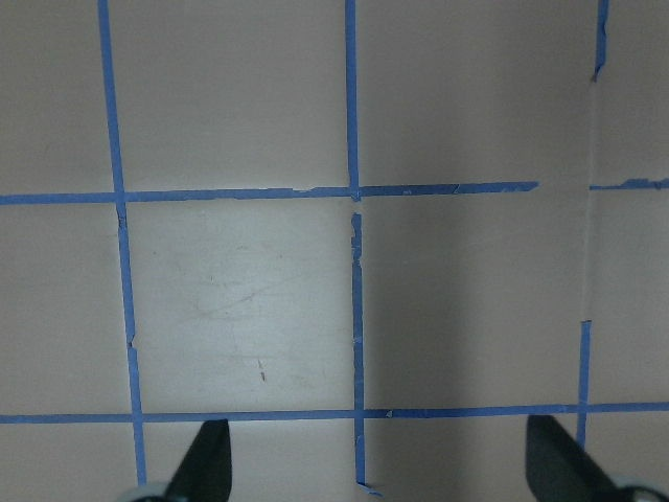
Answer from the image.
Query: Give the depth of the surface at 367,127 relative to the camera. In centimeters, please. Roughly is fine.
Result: 48 cm
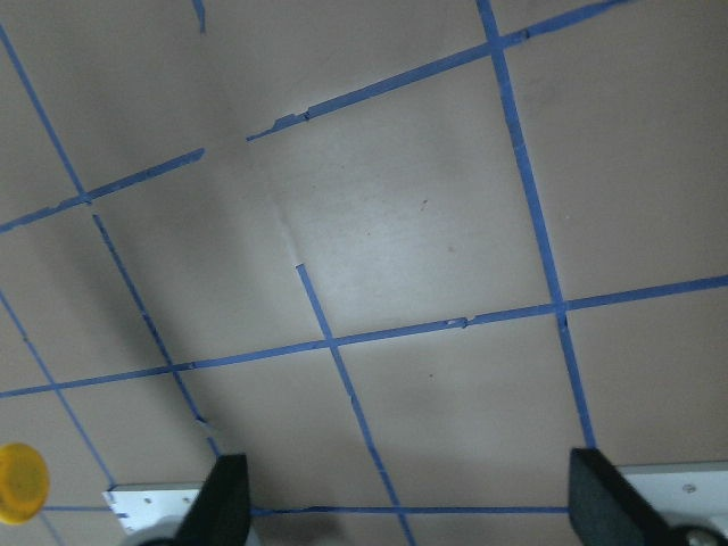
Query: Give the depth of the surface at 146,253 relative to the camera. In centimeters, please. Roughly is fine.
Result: 62 cm
